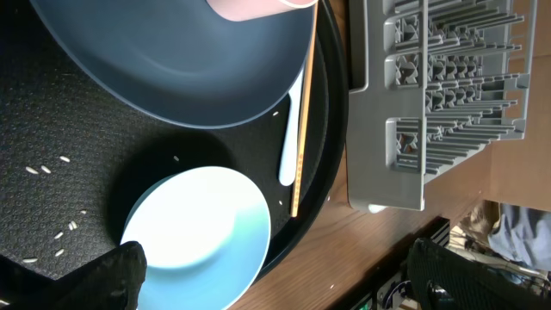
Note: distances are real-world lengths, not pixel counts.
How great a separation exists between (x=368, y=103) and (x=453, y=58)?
1.043 ft

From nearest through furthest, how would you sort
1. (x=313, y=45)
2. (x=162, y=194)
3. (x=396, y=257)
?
(x=162, y=194) < (x=313, y=45) < (x=396, y=257)

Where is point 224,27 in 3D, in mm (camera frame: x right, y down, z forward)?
(-47, -113, 245)

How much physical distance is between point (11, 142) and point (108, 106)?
0.06 m

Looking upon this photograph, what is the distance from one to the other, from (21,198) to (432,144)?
55.8 centimetres

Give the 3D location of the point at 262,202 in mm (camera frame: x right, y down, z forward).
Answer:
(-13, 40, 240)

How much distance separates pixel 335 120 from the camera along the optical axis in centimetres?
34.2

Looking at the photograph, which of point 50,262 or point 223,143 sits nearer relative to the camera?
point 50,262

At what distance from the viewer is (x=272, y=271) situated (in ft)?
1.06

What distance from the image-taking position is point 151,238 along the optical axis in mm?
225

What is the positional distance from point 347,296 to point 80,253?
0.37 metres

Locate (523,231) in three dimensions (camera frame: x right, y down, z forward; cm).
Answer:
(84.8, 26.2, 95.8)

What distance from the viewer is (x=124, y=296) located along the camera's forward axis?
3.27 inches

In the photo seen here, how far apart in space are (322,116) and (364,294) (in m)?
0.29

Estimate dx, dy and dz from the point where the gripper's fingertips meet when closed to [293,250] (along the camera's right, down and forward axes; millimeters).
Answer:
(20, 82, 245)

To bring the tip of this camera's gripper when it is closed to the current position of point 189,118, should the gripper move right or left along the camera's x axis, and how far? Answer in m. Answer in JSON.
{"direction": "left", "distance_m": 0.061}

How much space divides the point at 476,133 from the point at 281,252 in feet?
1.60

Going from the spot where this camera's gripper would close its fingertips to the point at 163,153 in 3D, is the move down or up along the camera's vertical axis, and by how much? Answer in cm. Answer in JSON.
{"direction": "up", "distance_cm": 3.5}

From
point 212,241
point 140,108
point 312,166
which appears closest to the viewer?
point 140,108

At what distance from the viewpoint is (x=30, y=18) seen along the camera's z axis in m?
0.17

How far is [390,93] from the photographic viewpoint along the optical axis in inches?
12.56

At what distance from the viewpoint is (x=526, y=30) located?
57.3 centimetres

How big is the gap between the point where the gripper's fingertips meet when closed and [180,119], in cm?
12.8

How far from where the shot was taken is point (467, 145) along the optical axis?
0.54 metres

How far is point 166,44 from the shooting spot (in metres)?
0.22

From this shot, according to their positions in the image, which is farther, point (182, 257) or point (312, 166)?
point (312, 166)

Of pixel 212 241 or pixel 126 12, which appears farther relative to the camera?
pixel 212 241
